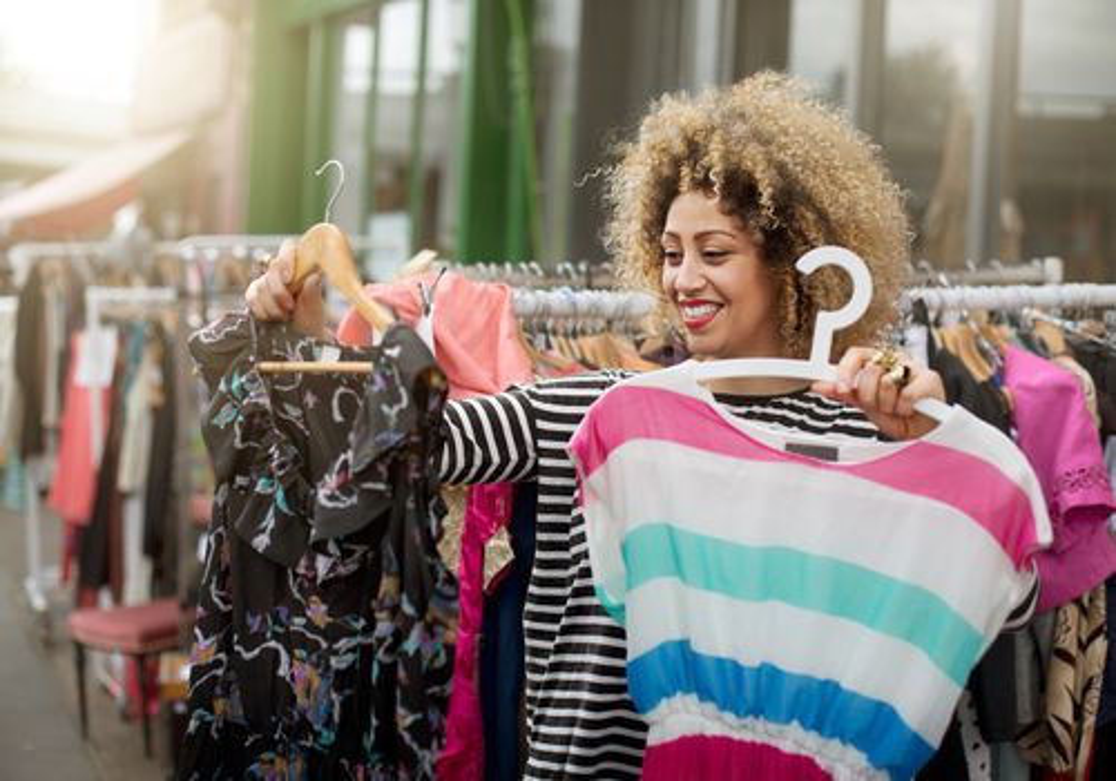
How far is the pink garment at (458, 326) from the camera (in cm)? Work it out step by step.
Endpoints: (367, 290), (534, 372)
Real size ≈ 34.0 cm
Size in pixels = √((534 - 367)² + (372 - 290)²) = 186 px
Focal length ≈ 1350 px
Depth = focal length × real size / size in pixels = 1350 × 34.0 / 186 = 246.8 cm
